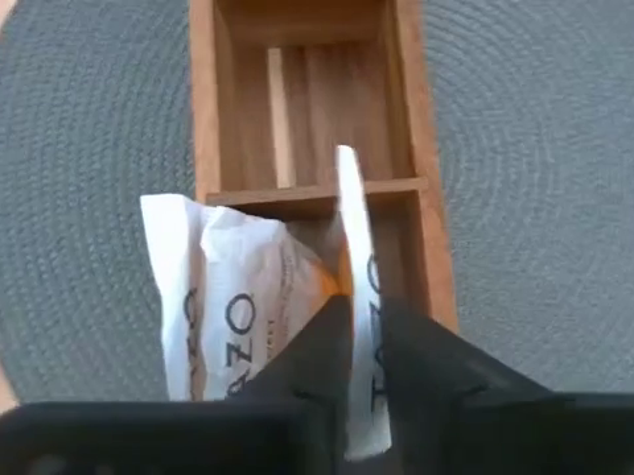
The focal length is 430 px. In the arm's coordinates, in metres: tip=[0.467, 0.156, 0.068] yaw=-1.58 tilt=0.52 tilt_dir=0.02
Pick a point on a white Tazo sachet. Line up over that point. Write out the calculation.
White Tazo sachet: pixel (359, 285)
Going straight down, the gripper lands at: (354, 311)
Offset right in the picture ~ -0.002 m
Offset up in the picture ~ 0.007 m
Picture right, in the arm's axes = (cos(yaw), sin(yaw)) = (cos(-1.58), sin(-1.58)) = (-0.009, -1.000)
Picture up, in the arm's axes = (-sin(yaw), cos(yaw)) = (1.000, -0.009)
Move = offset right * picture right + offset up * picture up = -0.002 * (-0.009, -1.000) + 0.007 * (1.000, -0.009) = (0.007, 0.002) m
New position = tip + move = (0.467, 0.156) + (0.007, 0.002) = (0.474, 0.158) m
Length of the move = sqrt(0.007**2 + 0.002**2) = 0.007 m
Lined up to begin with (within 0.02 m)? 0.007 < 0.02, so yes
